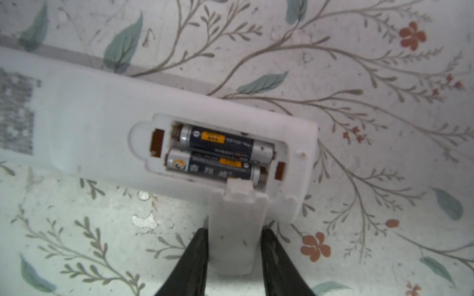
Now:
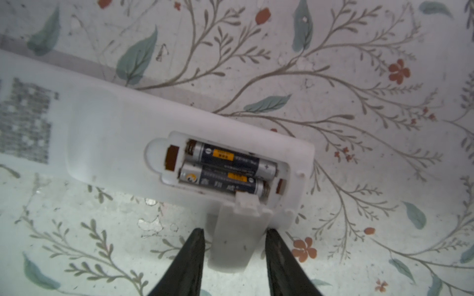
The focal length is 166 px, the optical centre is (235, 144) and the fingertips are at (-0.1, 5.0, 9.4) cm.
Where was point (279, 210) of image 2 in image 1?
[279, 197]
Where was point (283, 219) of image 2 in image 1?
[284, 207]
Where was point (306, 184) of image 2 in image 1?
[308, 166]
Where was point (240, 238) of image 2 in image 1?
[237, 232]
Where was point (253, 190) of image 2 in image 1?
[248, 176]
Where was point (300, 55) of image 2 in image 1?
[295, 28]
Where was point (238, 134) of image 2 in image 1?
[228, 112]
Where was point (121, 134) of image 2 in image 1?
[103, 119]
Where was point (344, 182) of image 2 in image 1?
[357, 167]
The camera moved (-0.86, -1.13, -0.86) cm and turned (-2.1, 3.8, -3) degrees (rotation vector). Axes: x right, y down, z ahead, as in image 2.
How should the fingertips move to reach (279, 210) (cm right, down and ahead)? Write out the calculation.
Same point in image 1: (279, 197)
Lens distortion: small
Without the rotation = (279, 197) rotated by (2.1, -3.8, 3) degrees = (264, 192)
Disparity in y = 192 − 210 = -18 px
Pixels from centre = 192 − 144 = 48 px
Depth = (focal length × move down − pixels from centre × move ahead) / disparity = (166 × (-1.13) − 48 × (-0.86)) / (-18) = (-187.58 − (-41.28)) / (-18) = -146.3 / (-18) = 8.1 cm
Right of the camera ≈ 2.2 cm
Down from the camera ≈ 3.1 cm
From the fingertips = (right, down, depth) − fingertips = (2.2, 3.1, 8.1) − (-0.1, 5.0, 9.4) = (2.3, -1.9, -1.3) cm
Between the fingers? no
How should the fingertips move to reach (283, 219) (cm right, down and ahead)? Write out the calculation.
Same point in image 1: (284, 207)
Lens distortion: small, but non-square pixels can throw off triangulation
Estimated depth ≈ 8.4 cm
Right of the camera ≈ 2.4 cm
Down from the camera ≈ 3.6 cm
From the fingertips = (right, down, depth) − fingertips = (2.4, 3.6, 8.4) − (-0.1, 5.0, 9.4) = (2.5, -1.4, -1.0) cm
Between the fingers? maybe
